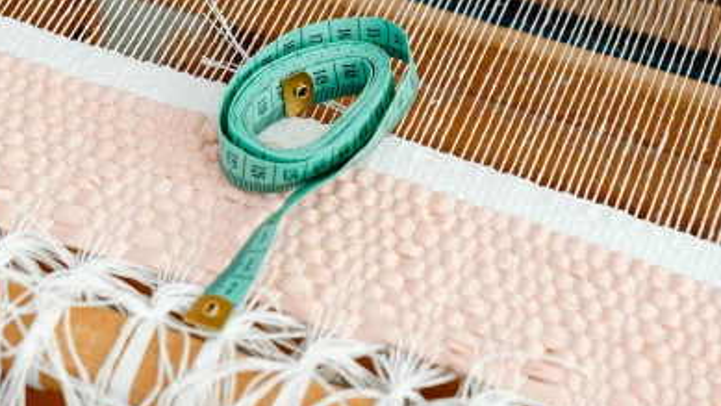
### Say the depth of the coiled tape measure located at [293, 95]. (Unit: centimetres) Tell me briefly.
Looks like 95.8 centimetres.

